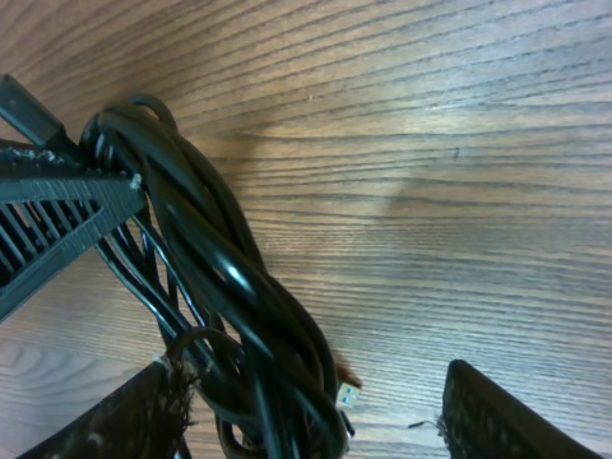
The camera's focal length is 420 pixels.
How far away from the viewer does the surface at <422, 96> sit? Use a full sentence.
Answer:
Along the camera's viewing axis, the surface at <422, 96> is 0.193 metres out.
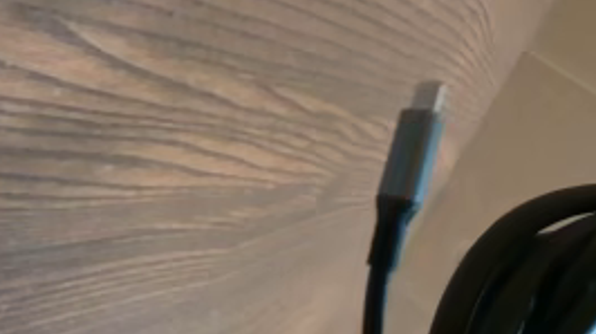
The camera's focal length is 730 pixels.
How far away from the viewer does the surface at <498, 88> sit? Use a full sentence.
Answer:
Along the camera's viewing axis, the surface at <498, 88> is 0.956 metres out.
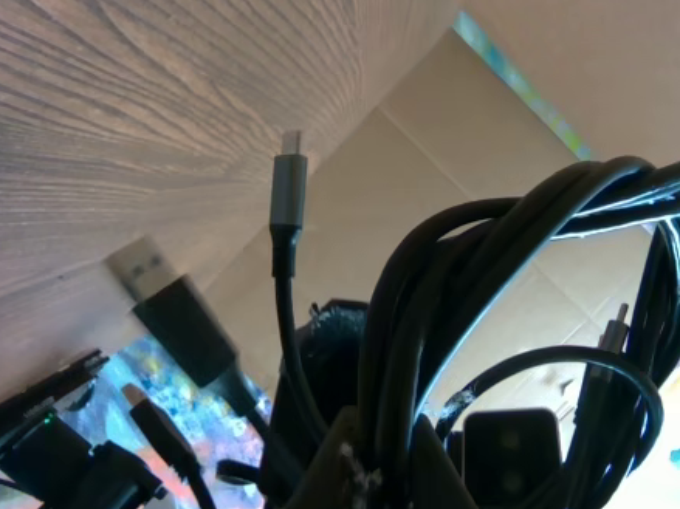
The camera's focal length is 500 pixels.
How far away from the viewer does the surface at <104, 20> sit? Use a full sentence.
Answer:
Along the camera's viewing axis, the surface at <104, 20> is 0.199 metres out.
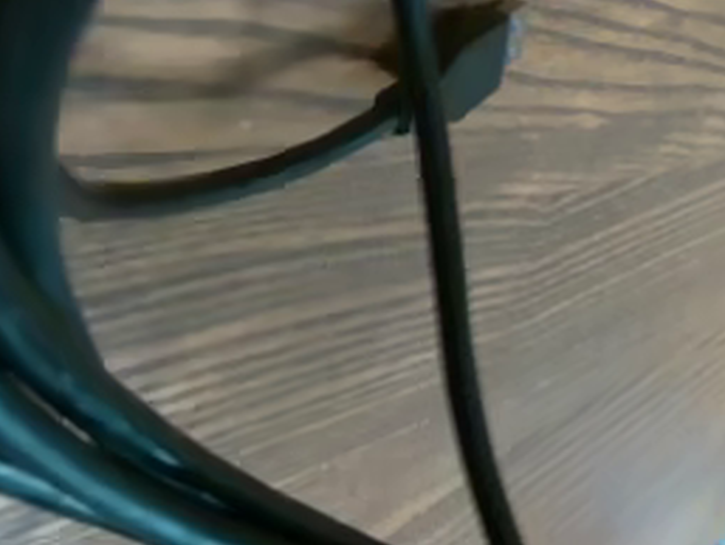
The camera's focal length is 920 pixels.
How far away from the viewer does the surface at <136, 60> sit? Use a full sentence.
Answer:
Along the camera's viewing axis, the surface at <136, 60> is 0.134 metres out.
